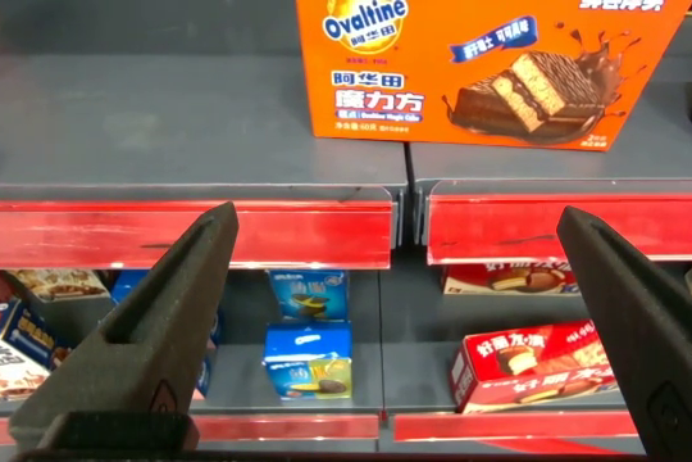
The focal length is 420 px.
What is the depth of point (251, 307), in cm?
61.9
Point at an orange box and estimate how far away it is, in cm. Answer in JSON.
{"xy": [483, 71], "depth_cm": 20.9}
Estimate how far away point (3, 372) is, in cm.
48.5
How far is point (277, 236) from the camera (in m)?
0.23
